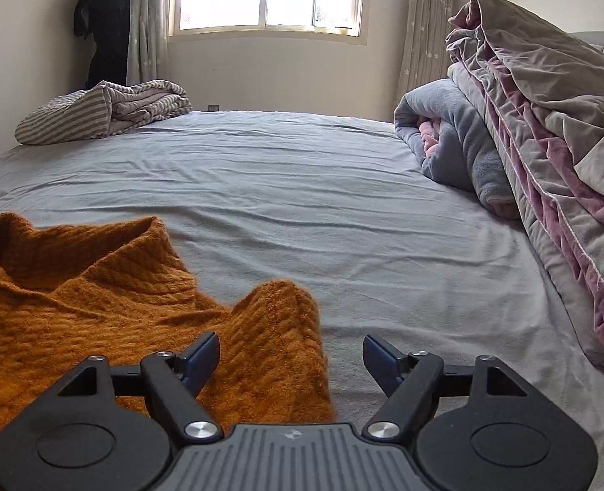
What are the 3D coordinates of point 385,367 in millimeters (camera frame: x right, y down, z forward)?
(33, 47, 112)

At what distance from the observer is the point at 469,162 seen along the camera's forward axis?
20.32 inches

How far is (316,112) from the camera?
2040 mm

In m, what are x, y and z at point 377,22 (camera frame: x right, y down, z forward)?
(0.519, -1.520, 1.682)

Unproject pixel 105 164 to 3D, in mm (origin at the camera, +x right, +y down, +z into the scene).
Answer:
(-414, -178, 553)

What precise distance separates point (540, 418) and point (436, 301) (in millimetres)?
230

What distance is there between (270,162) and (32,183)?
53.0 centimetres

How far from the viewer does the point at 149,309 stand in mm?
201

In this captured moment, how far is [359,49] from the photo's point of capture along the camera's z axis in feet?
5.897

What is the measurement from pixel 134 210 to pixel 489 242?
483 millimetres

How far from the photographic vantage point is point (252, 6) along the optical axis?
1.730 metres

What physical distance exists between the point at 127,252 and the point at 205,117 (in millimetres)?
918

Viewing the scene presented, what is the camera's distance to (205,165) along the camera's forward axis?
0.541 metres

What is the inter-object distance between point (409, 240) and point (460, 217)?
0.450ft

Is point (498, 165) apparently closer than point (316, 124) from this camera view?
Yes

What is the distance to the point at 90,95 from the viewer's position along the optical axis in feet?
2.268

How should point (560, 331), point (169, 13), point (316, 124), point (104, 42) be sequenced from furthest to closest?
point (169, 13), point (104, 42), point (316, 124), point (560, 331)

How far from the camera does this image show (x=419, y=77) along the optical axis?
1729mm

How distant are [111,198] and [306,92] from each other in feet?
6.165

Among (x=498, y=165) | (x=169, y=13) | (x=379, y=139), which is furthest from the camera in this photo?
(x=169, y=13)

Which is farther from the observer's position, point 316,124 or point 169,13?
point 169,13

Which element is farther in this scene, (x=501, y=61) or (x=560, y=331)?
(x=501, y=61)

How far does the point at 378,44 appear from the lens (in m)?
1.761
